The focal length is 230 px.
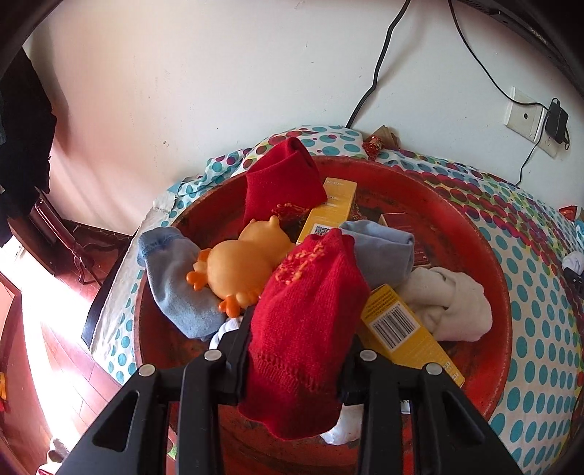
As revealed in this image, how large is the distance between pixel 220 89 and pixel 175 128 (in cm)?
16.6

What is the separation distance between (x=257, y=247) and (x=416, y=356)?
12.6 centimetres

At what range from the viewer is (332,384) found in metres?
0.07

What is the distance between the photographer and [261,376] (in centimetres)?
6.8

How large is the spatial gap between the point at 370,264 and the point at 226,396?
0.363ft

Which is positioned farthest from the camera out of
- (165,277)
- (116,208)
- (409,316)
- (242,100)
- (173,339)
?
(116,208)

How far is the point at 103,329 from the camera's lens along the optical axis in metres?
0.32

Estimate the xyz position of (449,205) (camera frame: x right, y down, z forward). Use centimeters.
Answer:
(17.2, -5.0, 19.2)

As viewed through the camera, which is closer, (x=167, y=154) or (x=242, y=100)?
(x=242, y=100)

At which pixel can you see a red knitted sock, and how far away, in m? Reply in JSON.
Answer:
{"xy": [307, 329], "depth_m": 0.074}

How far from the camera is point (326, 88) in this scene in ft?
0.97

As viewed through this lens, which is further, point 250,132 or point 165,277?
point 250,132

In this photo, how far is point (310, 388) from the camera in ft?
0.21

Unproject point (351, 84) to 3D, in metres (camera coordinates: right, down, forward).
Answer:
(0.103, -0.272, 0.278)

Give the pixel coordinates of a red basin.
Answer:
[484,263]

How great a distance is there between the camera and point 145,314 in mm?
148

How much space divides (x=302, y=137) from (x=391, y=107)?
165 mm

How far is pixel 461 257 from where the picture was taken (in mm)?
188

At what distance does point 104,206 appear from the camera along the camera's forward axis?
2.726 feet

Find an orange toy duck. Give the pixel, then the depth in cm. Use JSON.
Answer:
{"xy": [241, 263], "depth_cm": 14.6}
